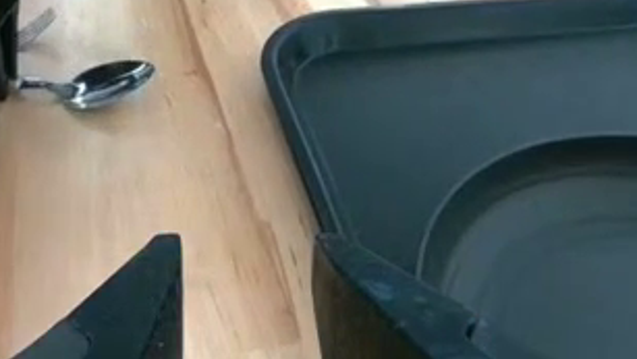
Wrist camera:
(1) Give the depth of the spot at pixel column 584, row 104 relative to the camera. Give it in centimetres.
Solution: 45
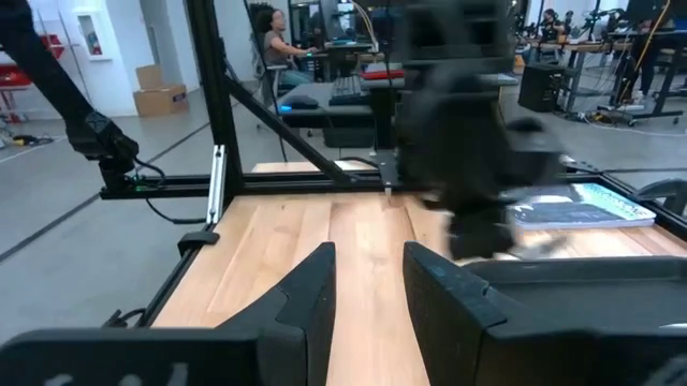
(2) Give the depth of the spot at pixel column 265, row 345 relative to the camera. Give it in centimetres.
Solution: 4
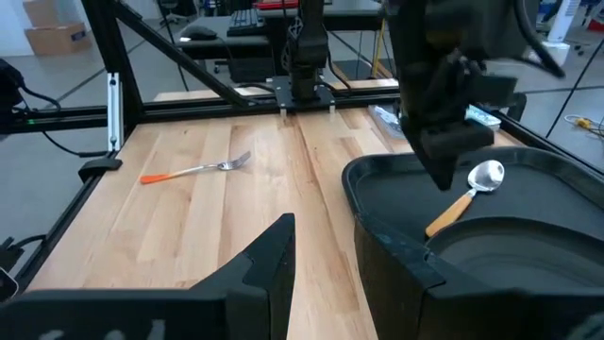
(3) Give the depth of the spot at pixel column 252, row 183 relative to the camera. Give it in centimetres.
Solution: 46
